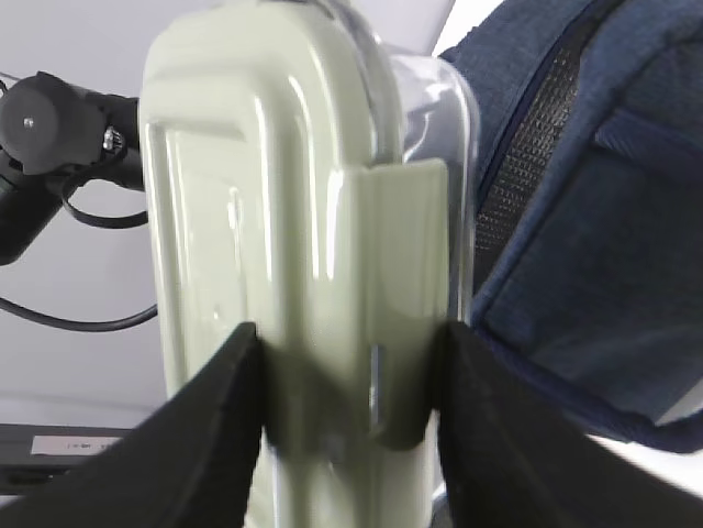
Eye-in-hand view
1. Estimate the camera's range to the surface at (215, 56). Reply in plain English.
Somewhere near 4.4in.
2. need distance the surface at (282, 230) to the surface at (575, 468)
Reply in plain English.
It's about 2.3in.
3. If you measured straight from the surface at (343, 72) to the surface at (225, 275) with a ruler, what would you get? Reply in plain English.
roughly 2.2in
4. Pick the farther one: the surface at (282, 230) or the surface at (123, 482). Reply in plain English.
The surface at (282, 230), it's more distant.
5. depth of the surface at (347, 439)
Reply in plain English.
The camera is 3.9in from the surface at (347, 439).
6. Figure out whether the surface at (343, 72) or the surface at (575, 468) is nearer the camera. Reply in plain English.
The surface at (575, 468), by the look of it.
7. From this vantage point, how far off is the surface at (225, 275)? Reply in plain English.
The surface at (225, 275) sits about 4.8in away.
8. how far is the surface at (215, 56) from the surface at (347, 439) in real life
Reply in plain English.
It's about 3.1in.
